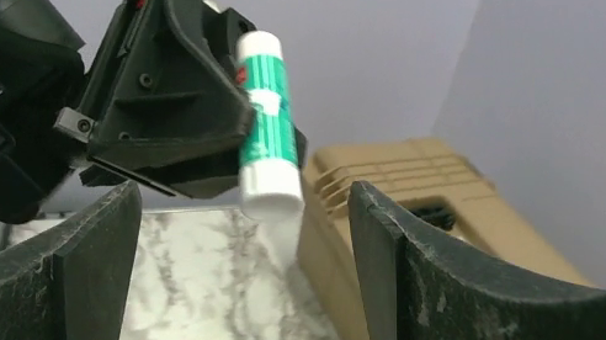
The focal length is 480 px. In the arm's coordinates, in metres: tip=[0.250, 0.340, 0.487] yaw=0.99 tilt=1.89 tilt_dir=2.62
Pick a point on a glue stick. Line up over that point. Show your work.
Glue stick: pixel (271, 189)
Where the gripper would land: (243, 193)
Error right in the picture ≈ 0.008 m
Error up in the picture ≈ -0.003 m
Picture right, in the arm's axes = (cos(yaw), sin(yaw)) = (cos(0.99), sin(0.99)) = (0.549, 0.836)
Picture up, in the arm's axes = (-sin(yaw), cos(yaw)) = (-0.836, 0.549)
Move = error right · picture right + error up · picture up = 0.008 · (0.549, 0.836) + (-0.003) · (-0.836, 0.549) = (0.007, 0.005) m
Target = tip + move = (0.250, 0.340) + (0.007, 0.005) = (0.257, 0.345) m
Length of the move = √(0.007² + 0.005²) = 0.009 m
Lined up before the move (within 0.02 m)? 0.009 < 0.02, so yes
